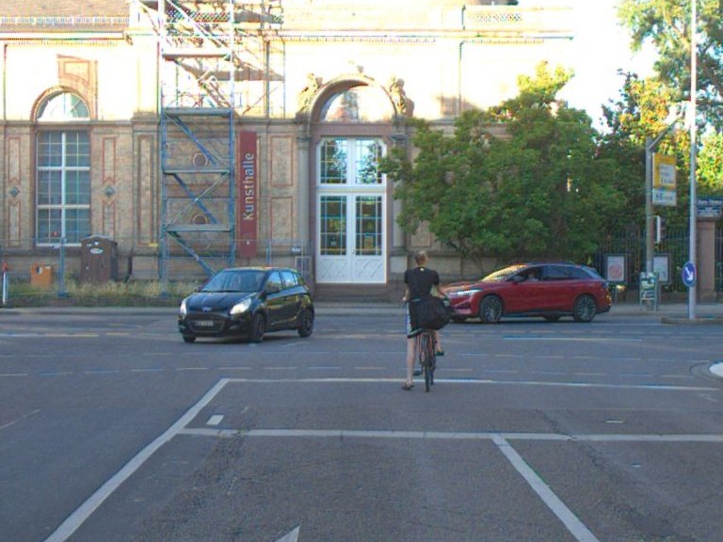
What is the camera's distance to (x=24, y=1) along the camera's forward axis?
59986 mm

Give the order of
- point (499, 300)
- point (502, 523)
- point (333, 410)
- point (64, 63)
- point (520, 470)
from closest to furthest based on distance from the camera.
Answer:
point (502, 523)
point (520, 470)
point (333, 410)
point (499, 300)
point (64, 63)

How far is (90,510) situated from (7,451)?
370cm

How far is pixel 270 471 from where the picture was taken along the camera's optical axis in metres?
11.6

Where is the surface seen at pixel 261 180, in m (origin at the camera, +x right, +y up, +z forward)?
(-3.74, 3.22, 56.89)

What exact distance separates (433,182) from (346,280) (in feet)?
20.7

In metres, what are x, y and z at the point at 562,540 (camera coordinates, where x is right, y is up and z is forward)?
(1.15, -1.47, 8.68)

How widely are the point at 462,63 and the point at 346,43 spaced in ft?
14.5

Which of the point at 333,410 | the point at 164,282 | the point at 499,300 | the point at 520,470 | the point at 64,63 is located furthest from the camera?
the point at 64,63

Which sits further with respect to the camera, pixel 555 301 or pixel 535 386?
pixel 555 301

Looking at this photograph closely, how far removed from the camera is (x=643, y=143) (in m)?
59.6

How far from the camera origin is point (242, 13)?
56.8m

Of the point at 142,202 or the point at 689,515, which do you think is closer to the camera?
the point at 689,515

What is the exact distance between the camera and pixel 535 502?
10.1 metres

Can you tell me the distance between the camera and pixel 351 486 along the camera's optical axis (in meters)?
10.7

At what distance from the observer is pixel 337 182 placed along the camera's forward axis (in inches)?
2256

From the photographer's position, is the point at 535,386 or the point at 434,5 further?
the point at 434,5

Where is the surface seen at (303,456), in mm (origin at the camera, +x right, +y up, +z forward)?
(-471, -1448, 12429)

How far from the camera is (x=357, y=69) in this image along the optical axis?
56918 millimetres

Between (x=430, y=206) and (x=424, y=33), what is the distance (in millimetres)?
7513

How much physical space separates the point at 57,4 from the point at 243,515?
52762 millimetres

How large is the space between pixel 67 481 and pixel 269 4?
4983 centimetres

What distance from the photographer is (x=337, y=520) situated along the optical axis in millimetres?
9188
